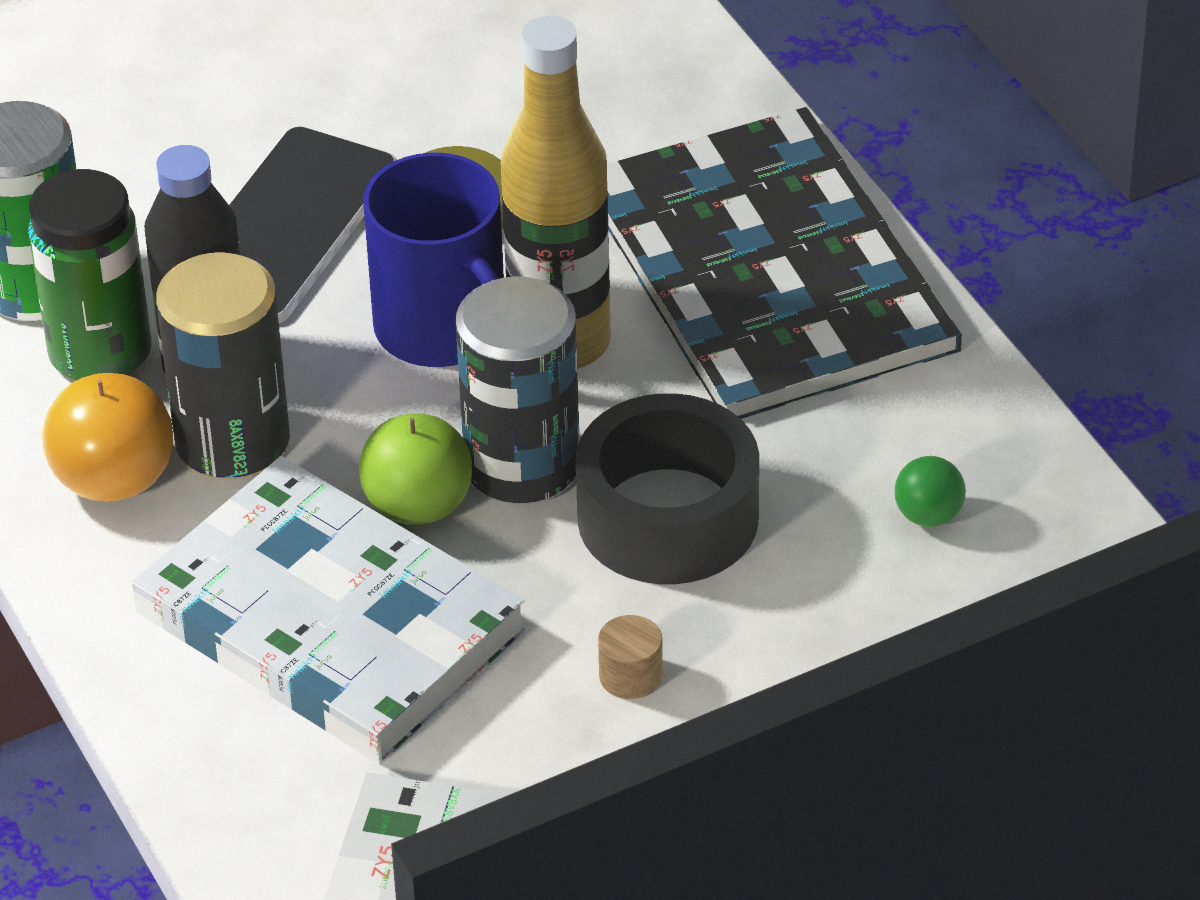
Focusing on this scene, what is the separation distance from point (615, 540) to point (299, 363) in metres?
0.252

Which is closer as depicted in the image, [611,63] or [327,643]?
[327,643]

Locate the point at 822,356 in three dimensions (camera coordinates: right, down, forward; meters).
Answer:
(0.129, -0.054, 2.447)

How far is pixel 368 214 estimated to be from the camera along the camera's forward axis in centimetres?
241.7

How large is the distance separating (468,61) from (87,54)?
241 millimetres

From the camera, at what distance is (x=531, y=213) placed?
7.805 ft

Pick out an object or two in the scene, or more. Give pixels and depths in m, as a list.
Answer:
- ball (930,491): 2.343 m
- book (772,264): 2.502 m

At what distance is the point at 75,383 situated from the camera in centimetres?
237.6

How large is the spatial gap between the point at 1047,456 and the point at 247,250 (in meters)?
0.497

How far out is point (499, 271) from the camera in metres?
2.452

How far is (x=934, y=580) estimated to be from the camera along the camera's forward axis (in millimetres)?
2343

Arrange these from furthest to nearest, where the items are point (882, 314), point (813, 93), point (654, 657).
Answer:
1. point (813, 93)
2. point (882, 314)
3. point (654, 657)

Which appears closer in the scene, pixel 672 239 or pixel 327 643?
pixel 327 643

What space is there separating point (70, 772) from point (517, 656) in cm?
92.4

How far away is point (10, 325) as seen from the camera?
98.42 inches

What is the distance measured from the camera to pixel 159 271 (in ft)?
7.874

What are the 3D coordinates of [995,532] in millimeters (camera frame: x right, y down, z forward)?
(221, 46, 2368)

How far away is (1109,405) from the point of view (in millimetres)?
3404
